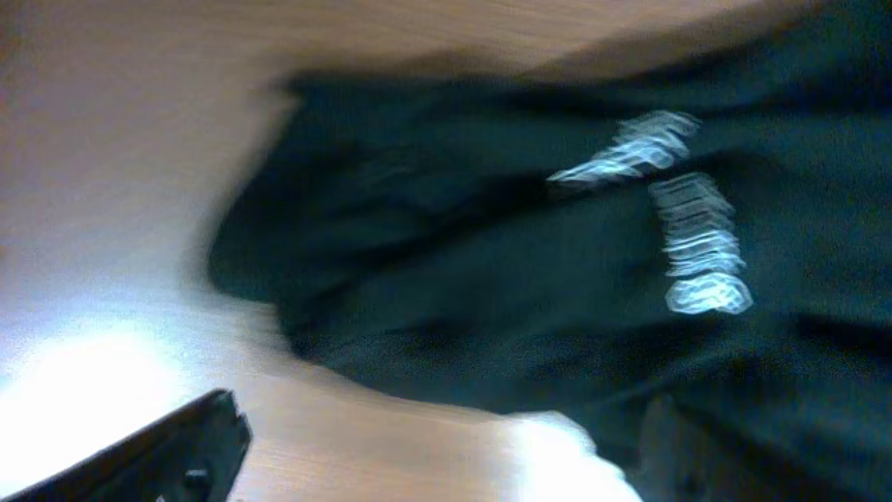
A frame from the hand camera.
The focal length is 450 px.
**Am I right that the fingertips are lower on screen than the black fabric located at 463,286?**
yes

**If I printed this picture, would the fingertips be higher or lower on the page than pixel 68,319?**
lower

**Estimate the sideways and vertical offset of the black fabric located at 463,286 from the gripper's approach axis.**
right: 0.9 centimetres, down: 3.5 centimetres

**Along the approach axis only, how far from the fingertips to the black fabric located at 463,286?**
11.7 centimetres

